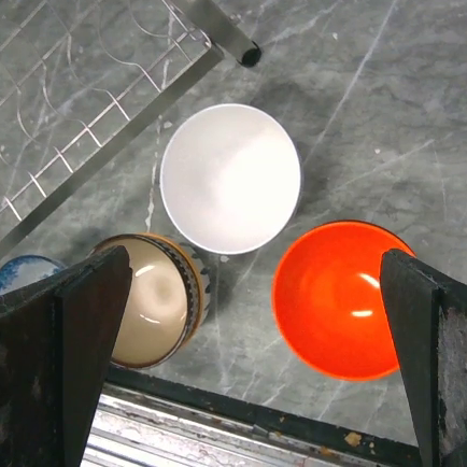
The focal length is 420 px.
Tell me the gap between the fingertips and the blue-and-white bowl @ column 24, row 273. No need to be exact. 37 centimetres
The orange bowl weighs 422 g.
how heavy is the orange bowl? 422 g
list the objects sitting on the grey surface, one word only Bowls
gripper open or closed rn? The gripper is open.
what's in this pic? A gripper is over a grey marbled surface with several bowls on it and a metal wire rack in the corner.
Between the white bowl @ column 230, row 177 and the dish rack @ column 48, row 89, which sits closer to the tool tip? the white bowl
